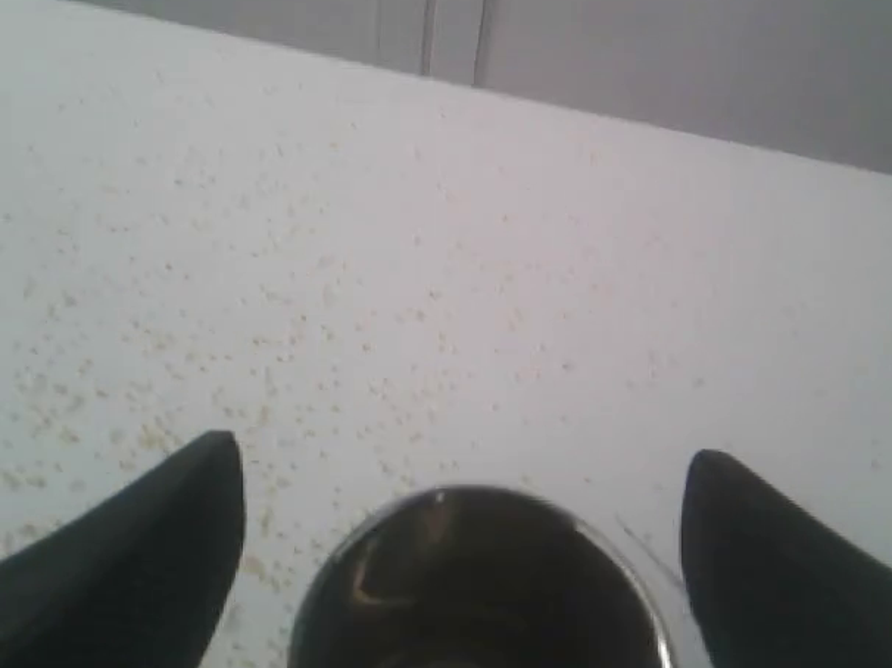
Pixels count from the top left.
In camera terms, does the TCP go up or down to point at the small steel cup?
Down
